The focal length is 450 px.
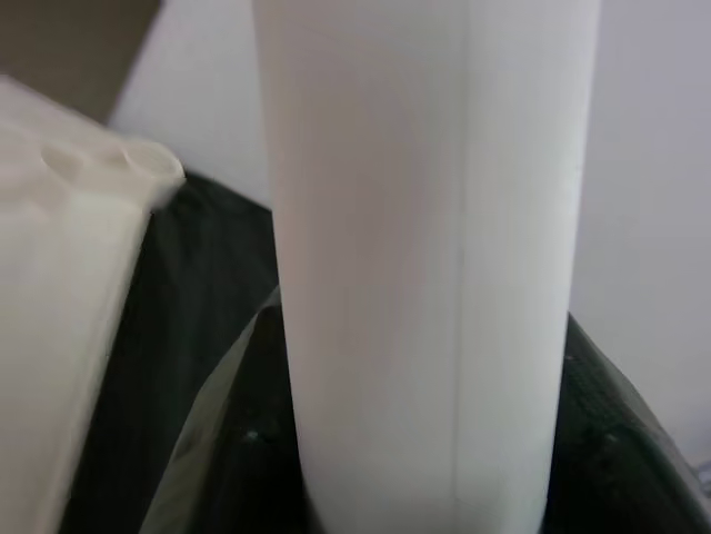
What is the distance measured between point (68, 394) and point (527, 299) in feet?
0.903

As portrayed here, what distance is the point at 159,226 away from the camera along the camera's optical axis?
38.5 cm

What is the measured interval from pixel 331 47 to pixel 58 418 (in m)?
0.266

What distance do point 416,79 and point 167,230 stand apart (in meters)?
0.380

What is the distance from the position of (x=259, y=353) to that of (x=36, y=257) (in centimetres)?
31.2

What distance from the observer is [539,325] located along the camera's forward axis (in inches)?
2.21

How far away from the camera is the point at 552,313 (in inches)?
2.27

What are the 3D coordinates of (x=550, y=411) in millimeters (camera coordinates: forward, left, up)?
(58, -25, -19)

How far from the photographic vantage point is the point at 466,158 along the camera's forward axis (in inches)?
2.07

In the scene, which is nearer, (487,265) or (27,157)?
(487,265)

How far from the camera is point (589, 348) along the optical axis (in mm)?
64

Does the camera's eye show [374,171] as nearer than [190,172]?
Yes

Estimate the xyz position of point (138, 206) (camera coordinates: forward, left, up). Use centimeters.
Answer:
(37.8, 18.6, 4.8)

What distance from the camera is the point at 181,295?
1.198 ft

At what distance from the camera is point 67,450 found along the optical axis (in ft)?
0.759

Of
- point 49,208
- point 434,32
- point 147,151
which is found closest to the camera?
point 434,32

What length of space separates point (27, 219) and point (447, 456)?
0.356 m

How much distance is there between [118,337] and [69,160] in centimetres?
16.2

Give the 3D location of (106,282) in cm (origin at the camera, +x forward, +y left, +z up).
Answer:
(31.8, 18.0, -1.3)

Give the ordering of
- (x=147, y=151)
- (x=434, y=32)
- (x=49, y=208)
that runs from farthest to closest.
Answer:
1. (x=147, y=151)
2. (x=49, y=208)
3. (x=434, y=32)

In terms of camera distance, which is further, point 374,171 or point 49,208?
point 49,208

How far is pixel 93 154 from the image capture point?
0.380 meters

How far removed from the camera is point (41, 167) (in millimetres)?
337
